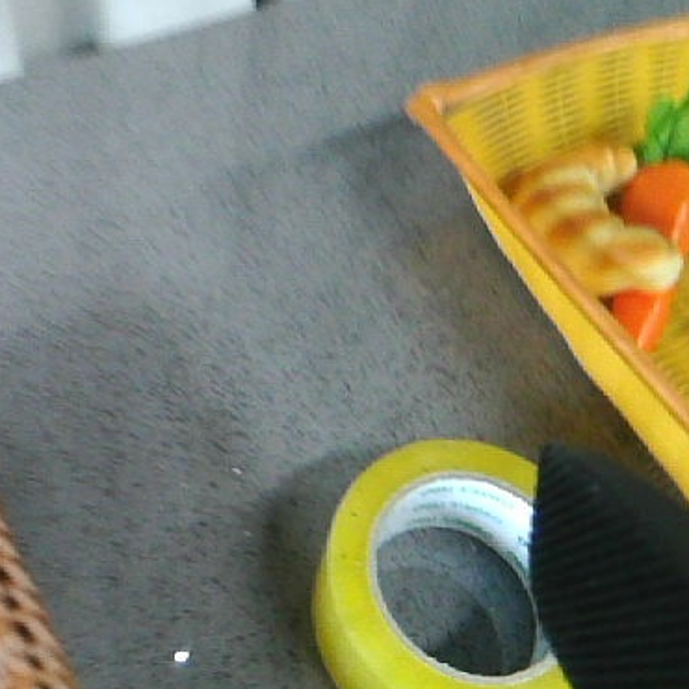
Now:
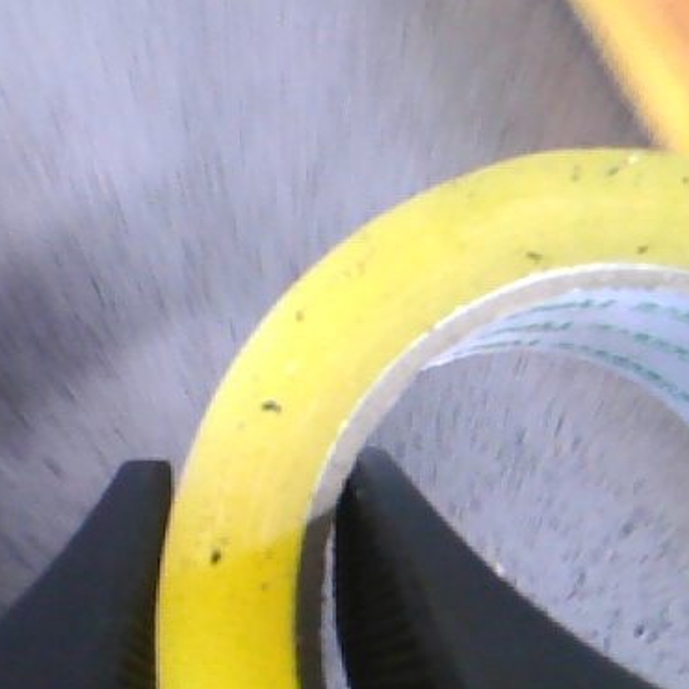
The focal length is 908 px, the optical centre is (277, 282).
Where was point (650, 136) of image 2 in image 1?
[553, 326]
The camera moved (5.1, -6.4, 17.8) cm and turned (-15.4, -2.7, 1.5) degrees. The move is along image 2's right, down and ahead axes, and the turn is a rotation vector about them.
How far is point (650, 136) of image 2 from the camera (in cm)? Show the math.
Same point in image 1: (553, 326)
Lens distortion: small
With the camera's turn undone = (553, 326) rotated by (15.4, 2.7, -1.5) degrees = (606, 69)
Parallax in y = 69 - 136 = -67 px
Pixels from centre = 69 - 282 = -213 px
Depth = (focal length * move down - pixels from centre * move ahead) / parallax = (908 * (-6.4) - (-213) * 17.8) / (-67) = (-5811.2 - (-3791.4)) / (-67) = -2019.8 / (-67) = 30.1 cm
